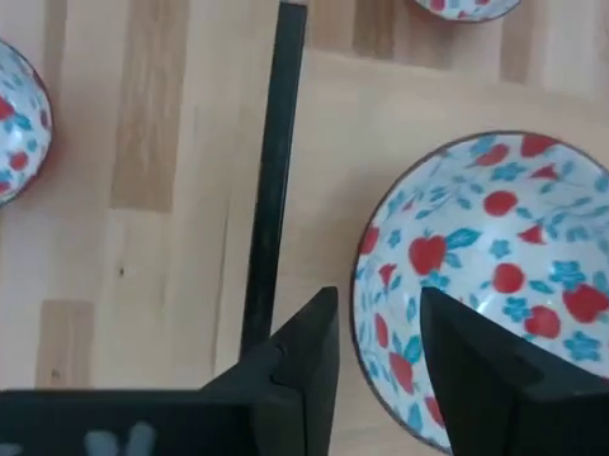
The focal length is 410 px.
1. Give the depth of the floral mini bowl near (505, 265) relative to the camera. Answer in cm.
18.3 centimetres
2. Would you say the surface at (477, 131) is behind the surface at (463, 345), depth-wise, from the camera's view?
Yes
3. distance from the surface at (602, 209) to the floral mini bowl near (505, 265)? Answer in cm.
4.6 centimetres
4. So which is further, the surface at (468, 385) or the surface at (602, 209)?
The surface at (602, 209)
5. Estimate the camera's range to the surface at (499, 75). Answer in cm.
34.8 centimetres
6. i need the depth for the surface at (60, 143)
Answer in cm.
33.1 centimetres
